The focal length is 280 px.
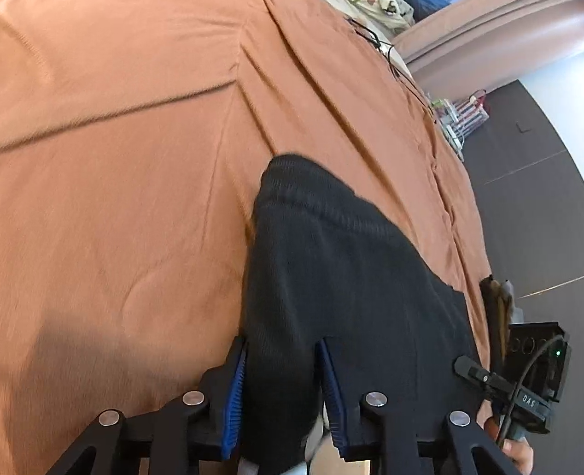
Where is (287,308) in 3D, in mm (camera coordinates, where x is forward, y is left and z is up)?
(108, 2, -28)

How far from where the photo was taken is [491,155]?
1.38 meters

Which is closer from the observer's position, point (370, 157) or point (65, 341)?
point (65, 341)

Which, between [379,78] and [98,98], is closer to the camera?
[98,98]

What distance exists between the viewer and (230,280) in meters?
0.12

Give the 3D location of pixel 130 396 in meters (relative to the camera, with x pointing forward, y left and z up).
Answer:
(0.072, 0.054, -0.052)

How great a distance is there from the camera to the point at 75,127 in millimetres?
89

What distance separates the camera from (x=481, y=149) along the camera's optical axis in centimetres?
143.7

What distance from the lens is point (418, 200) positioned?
35.5 centimetres

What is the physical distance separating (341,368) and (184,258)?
0.07 m

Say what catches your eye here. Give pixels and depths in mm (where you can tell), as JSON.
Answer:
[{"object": "bed", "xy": [96, 135], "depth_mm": 95}, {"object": "blanket", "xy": [73, 181], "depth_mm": 83}, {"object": "black garment", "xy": [326, 273]}]

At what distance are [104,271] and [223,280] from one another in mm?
50

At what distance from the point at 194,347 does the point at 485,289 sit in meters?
0.60

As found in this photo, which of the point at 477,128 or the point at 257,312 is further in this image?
the point at 477,128

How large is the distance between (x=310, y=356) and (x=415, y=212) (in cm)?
27.4

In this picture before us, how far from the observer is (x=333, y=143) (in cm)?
23.7

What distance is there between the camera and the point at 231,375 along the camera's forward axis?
0.08 metres

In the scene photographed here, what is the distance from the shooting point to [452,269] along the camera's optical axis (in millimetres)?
375
